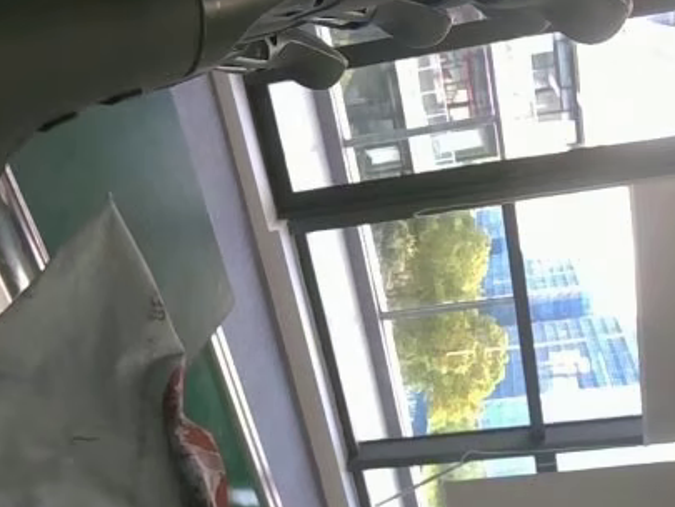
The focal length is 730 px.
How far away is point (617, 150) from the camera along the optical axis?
264.3 cm

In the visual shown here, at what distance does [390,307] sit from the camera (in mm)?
3010

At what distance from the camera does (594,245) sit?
2807mm

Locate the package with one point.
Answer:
[84, 404]

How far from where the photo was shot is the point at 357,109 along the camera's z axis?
111.59 inches

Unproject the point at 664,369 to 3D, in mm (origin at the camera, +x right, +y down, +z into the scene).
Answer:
(1204, 426, 2566)

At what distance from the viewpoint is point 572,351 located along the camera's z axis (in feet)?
9.460

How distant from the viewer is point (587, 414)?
9.538 feet

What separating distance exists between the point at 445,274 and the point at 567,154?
2.193ft

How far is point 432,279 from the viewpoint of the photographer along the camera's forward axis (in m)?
2.950

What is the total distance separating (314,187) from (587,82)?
3.639 ft

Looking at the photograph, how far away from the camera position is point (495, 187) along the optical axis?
9.043 feet

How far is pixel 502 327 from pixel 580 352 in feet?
1.094

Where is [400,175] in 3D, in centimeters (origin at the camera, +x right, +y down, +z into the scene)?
(25.2, -29.9, 282.6)

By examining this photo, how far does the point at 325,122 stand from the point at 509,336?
3.721ft
